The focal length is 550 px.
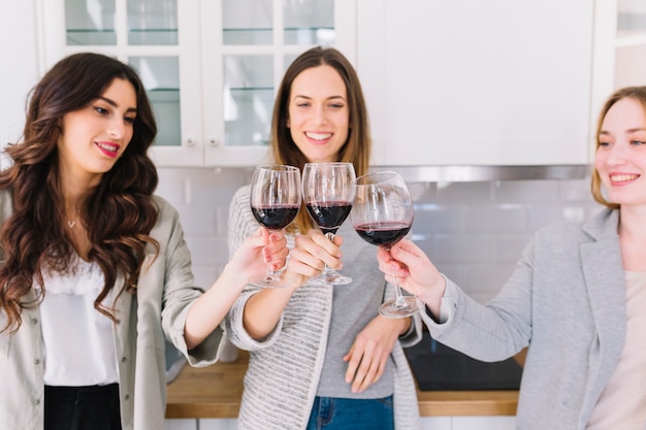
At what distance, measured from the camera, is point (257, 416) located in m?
1.28

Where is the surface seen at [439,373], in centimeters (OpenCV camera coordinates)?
(34, 47, 162)

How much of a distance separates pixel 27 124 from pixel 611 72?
1561 mm

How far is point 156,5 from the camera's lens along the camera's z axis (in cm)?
160

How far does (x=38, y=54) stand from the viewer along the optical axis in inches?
61.6

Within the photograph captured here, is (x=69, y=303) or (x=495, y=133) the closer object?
(x=69, y=303)

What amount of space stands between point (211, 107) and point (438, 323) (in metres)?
0.91

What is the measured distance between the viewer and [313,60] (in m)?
1.38

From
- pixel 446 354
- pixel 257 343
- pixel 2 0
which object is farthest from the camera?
pixel 446 354

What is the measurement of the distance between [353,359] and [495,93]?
87 cm

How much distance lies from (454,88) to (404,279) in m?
0.75

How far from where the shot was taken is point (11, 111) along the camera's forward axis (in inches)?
61.3

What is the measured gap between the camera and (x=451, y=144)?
160cm

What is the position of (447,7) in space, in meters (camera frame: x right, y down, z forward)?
(0.35, -0.59, 1.56)

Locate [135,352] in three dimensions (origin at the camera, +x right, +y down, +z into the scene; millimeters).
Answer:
(-438, 321, 1281)

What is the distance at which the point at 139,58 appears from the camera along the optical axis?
5.30 feet

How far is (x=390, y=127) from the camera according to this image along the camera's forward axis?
1600 mm

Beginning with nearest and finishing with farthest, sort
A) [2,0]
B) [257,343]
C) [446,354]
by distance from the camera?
[257,343], [2,0], [446,354]

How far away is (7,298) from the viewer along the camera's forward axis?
120 centimetres

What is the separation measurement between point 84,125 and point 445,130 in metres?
0.97

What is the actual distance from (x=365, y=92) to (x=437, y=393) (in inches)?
34.1

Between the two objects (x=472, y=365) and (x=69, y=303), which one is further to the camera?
(x=472, y=365)

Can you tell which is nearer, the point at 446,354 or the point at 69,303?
the point at 69,303
